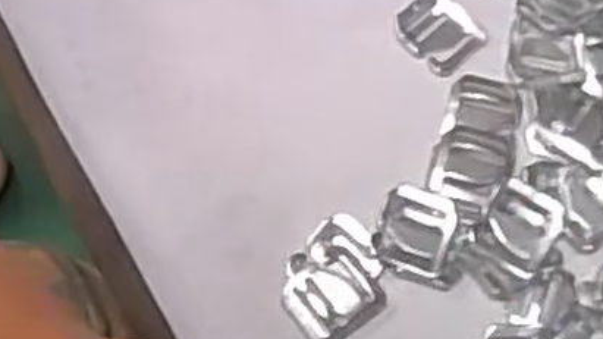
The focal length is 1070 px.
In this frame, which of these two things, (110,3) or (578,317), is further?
(110,3)

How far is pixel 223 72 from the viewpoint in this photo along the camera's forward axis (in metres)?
0.465

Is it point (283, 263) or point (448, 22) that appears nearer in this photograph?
point (283, 263)

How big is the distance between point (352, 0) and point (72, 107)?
13.4 cm

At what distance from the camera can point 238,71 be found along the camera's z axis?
18.30 inches

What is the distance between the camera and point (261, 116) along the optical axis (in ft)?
1.499

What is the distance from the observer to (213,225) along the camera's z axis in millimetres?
441

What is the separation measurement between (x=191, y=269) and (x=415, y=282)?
3.53 inches

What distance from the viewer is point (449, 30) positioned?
1.582ft

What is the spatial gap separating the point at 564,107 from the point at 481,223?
65mm

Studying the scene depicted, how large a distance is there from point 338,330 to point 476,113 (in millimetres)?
111

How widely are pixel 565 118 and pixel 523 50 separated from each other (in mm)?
37

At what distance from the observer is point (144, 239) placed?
44.0 cm

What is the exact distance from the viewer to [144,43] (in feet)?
1.538

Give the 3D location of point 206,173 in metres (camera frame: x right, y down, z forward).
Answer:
(-0.040, 0.002, 0.448)

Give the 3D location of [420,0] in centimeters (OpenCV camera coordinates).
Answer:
(5.3, -7.5, 48.3)

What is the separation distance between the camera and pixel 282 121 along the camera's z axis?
0.456 m

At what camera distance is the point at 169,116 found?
0.457m

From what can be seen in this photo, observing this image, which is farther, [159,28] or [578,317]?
[159,28]

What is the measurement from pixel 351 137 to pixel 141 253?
0.327 ft

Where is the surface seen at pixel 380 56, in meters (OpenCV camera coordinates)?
(0.035, -0.050, 0.474)
